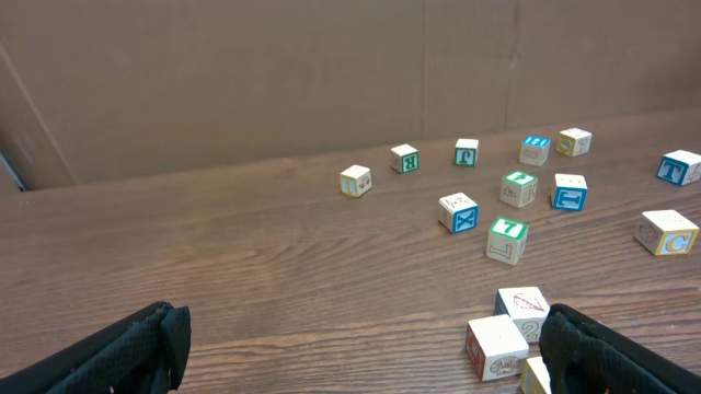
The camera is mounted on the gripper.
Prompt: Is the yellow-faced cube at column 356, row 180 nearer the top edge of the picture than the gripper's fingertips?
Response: Yes.

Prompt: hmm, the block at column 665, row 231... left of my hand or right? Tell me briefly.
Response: Right, as far as I can tell.

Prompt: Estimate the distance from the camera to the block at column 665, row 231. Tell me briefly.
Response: About 31.4 centimeters.

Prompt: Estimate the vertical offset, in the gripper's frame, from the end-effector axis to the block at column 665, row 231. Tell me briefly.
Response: Move 9.3 centimeters down.

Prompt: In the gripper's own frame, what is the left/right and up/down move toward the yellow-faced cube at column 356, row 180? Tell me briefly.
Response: Move 0.6 centimeters right and 11.0 centimeters down.

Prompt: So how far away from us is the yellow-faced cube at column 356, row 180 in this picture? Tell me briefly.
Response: I'd estimate 46.2 centimeters.

